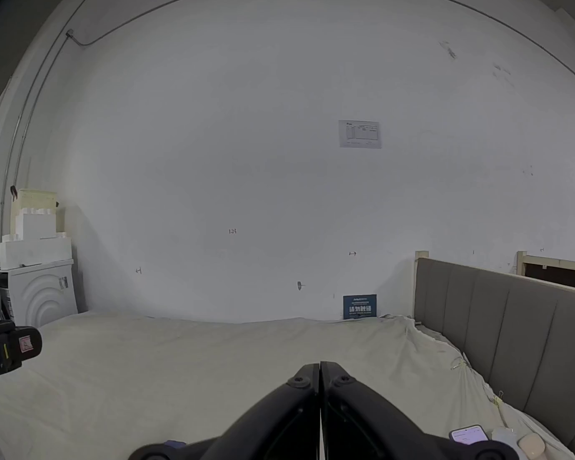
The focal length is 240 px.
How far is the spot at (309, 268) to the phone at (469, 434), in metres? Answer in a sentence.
They're about 0.971 metres apart.
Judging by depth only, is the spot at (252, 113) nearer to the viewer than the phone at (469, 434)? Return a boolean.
false
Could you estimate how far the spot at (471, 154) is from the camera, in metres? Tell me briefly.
Roughly 1.080 metres from the viewpoint.
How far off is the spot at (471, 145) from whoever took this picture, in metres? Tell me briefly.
Close to 1.082 metres.
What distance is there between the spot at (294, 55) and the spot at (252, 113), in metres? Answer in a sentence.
It's about 0.472 metres.
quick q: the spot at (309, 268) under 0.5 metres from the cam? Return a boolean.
false
